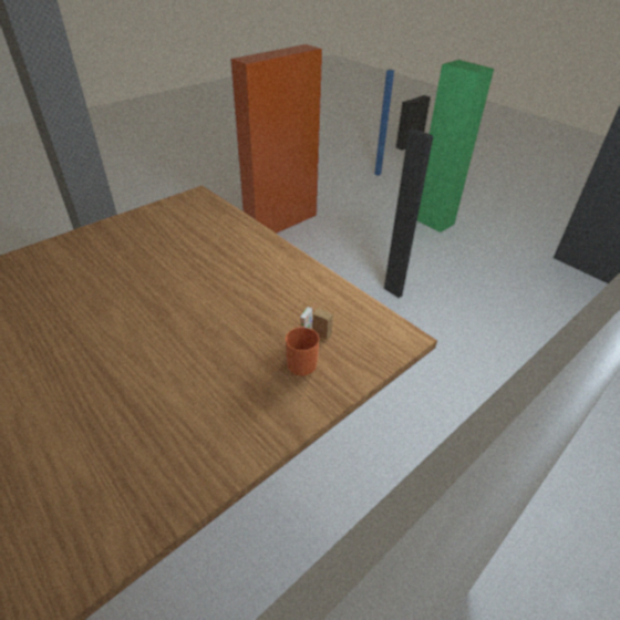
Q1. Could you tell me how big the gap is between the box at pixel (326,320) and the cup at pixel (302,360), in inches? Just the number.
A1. 2

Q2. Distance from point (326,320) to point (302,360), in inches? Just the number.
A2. 5

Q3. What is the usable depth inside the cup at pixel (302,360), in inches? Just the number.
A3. 3

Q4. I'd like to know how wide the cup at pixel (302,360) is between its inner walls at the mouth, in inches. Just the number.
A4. 3

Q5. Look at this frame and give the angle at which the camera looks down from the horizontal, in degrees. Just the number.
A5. 41

